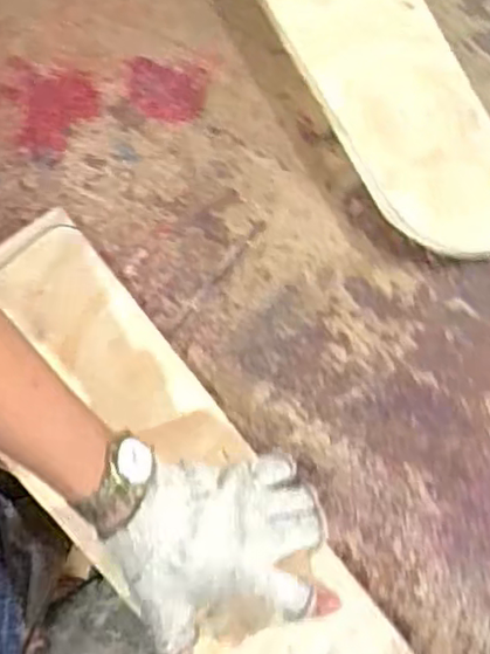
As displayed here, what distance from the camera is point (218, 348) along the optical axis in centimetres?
62.8

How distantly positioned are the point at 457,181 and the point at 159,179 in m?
0.267

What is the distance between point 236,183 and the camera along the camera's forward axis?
0.670m

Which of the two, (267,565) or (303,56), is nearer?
(267,565)

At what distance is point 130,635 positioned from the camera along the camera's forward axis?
1.236 m

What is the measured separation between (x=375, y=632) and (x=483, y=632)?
83 mm

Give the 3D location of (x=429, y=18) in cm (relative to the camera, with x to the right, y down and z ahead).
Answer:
(18.0, -30.0, 68.3)

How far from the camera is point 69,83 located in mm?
699

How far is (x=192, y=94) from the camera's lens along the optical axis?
69.7cm

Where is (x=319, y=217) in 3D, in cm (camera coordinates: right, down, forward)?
(6.7, -10.0, 66.0)

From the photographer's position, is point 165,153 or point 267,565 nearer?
point 267,565

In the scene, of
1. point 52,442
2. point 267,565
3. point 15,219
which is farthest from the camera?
point 15,219

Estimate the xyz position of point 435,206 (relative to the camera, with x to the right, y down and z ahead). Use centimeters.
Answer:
(16.6, -10.6, 63.6)

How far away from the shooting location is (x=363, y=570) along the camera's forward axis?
0.585 metres

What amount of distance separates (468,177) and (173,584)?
0.397 meters

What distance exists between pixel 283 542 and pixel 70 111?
1.410 feet

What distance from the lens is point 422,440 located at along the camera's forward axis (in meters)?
0.611

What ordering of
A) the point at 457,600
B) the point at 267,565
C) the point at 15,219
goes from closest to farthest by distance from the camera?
the point at 267,565 < the point at 457,600 < the point at 15,219

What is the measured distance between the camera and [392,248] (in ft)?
2.138

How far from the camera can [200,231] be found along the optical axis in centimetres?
65.9

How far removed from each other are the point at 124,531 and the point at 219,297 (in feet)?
0.742

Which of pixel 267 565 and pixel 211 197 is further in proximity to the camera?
pixel 211 197

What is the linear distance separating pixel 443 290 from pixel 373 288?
6.0 cm
